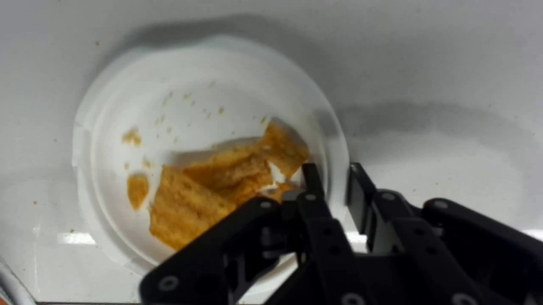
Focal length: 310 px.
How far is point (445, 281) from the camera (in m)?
0.074
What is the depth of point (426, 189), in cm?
17.4
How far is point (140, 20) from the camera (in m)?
0.161
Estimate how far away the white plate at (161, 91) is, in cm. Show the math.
Real size ~ 14.4 cm
Edge pixels: (77, 179), (330, 106)
Size in the image = sqrt((330 - 77)**2 + (179 - 106)**2) = 263 px
Distance from the camera = focal length * real size / size in the image = 310 * 14.4 / 263 = 17.0 cm
